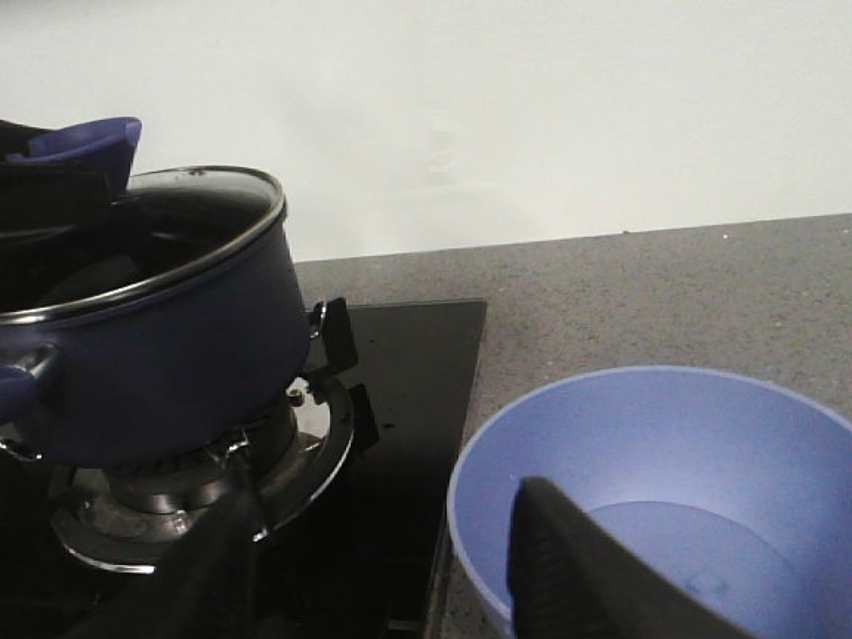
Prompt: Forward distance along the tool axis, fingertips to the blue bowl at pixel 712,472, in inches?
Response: Roughly 6.8 in.

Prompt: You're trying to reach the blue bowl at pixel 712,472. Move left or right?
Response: Right.

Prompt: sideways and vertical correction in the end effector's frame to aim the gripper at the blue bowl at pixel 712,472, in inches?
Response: Right by 5.6 in, then down by 3.6 in.

